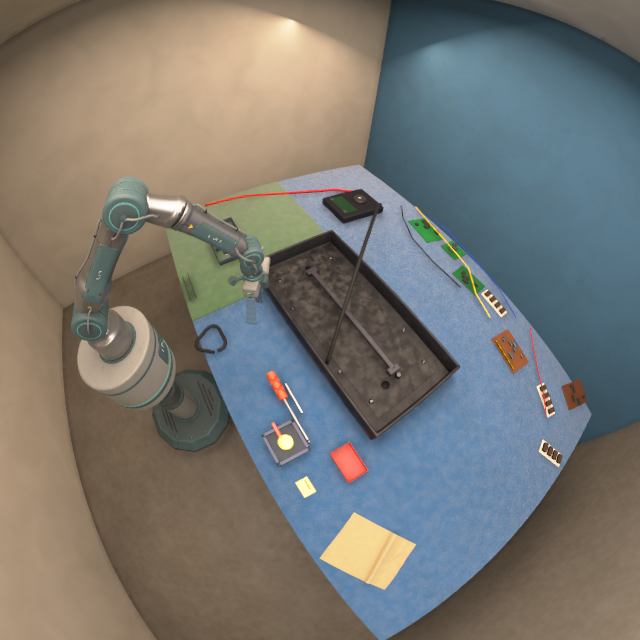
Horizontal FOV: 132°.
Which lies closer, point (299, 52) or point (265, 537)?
point (265, 537)

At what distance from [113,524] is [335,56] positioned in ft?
12.809

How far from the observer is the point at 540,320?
170.7cm

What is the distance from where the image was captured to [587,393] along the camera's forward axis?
1416 millimetres

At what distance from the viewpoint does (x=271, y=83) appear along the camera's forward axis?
5.248 ft

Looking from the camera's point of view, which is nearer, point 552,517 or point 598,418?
point 552,517

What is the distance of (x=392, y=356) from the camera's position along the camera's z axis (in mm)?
1144

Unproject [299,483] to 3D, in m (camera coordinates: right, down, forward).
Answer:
(-0.073, 0.581, 0.872)

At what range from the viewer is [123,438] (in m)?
1.479

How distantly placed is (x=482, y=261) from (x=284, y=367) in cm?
190.5

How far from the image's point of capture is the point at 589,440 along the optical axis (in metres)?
1.425

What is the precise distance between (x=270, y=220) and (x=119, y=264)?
1672mm

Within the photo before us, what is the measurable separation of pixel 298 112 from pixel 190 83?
967mm

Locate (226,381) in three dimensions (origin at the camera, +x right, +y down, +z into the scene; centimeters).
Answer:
(-37.7, 24.8, 106.1)

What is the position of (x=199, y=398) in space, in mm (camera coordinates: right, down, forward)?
(-719, 469, 1513)

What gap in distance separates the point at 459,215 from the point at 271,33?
2.107 metres

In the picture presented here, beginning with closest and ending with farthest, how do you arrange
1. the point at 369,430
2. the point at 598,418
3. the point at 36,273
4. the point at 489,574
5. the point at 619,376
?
the point at 369,430 → the point at 489,574 → the point at 619,376 → the point at 598,418 → the point at 36,273

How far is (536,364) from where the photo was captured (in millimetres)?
1165

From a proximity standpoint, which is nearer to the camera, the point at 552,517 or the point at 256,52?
the point at 552,517

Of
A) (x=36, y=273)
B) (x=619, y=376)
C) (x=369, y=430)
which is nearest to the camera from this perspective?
(x=369, y=430)

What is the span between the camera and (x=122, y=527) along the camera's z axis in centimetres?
114.2

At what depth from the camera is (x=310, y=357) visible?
3.717 feet

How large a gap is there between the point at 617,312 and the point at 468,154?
157.8 centimetres
